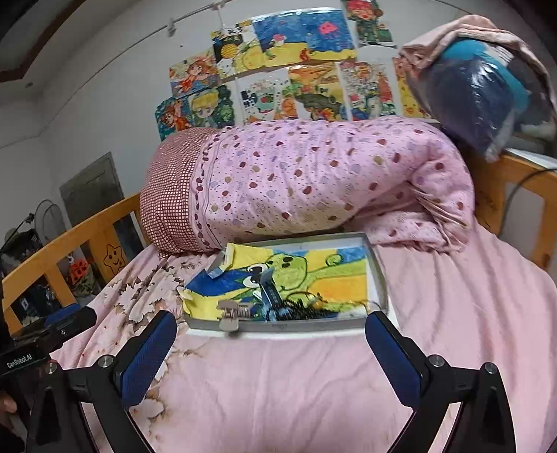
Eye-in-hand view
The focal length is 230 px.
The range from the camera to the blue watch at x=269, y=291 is 33.9 centimetres.
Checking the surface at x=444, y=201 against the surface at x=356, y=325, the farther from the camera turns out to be the surface at x=444, y=201.
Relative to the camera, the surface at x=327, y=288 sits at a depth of 40.3 centimetres.
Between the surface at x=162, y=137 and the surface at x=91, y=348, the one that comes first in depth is the surface at x=91, y=348.
